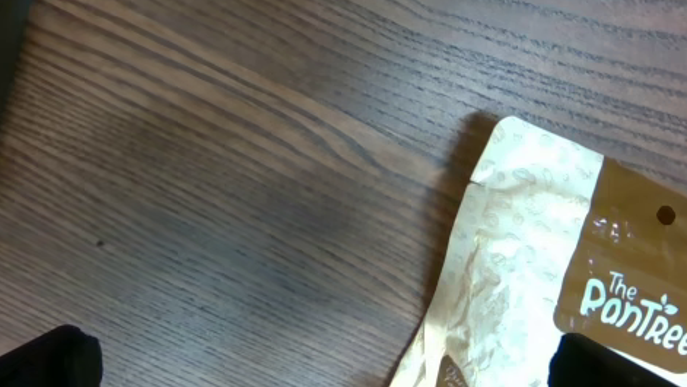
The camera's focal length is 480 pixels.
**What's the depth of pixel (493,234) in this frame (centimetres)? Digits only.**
17.6

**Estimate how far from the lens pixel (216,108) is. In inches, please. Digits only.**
7.7

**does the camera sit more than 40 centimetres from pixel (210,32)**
nope

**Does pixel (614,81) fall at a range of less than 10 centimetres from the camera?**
nope

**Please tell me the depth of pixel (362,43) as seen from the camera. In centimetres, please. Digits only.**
19.1

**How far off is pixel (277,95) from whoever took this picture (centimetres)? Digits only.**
19.5

